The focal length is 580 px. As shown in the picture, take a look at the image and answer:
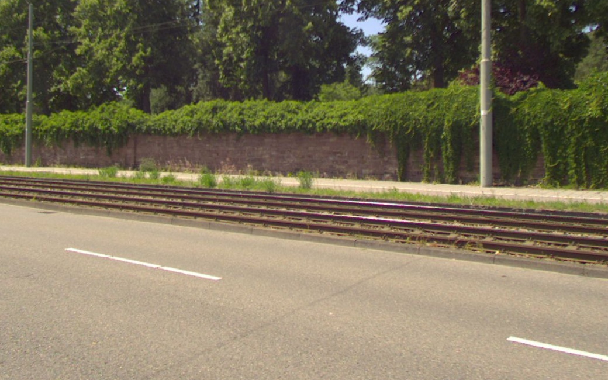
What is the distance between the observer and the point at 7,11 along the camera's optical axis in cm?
3893

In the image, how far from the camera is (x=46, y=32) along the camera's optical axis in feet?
129

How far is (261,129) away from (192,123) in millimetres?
4351

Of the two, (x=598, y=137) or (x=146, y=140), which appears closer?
(x=598, y=137)

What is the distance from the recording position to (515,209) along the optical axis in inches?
555

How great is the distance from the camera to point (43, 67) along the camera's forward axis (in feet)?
130

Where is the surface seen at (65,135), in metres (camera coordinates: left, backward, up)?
(13.97, -32.82, 3.04)

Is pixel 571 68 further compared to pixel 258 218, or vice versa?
pixel 571 68

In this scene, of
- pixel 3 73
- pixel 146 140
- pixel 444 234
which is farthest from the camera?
pixel 3 73

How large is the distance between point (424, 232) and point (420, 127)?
401 inches

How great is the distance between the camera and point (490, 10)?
62.6 feet

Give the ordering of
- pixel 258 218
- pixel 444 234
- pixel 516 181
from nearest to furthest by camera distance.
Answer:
1. pixel 444 234
2. pixel 258 218
3. pixel 516 181

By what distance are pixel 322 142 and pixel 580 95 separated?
9.24 m

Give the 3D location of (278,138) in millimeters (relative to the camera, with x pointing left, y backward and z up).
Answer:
(1106, -24701, 2135)

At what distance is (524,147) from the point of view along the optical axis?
62.9 feet

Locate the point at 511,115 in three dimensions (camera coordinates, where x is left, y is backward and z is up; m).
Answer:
(-6.54, -19.20, 2.34)

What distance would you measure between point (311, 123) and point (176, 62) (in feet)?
60.3

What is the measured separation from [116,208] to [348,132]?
10.7 m

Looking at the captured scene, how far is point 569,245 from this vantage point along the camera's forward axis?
9.95 m

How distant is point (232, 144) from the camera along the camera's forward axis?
26.2 meters

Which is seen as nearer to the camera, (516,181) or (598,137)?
(598,137)

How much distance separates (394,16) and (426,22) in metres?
6.23

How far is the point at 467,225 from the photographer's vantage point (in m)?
12.5
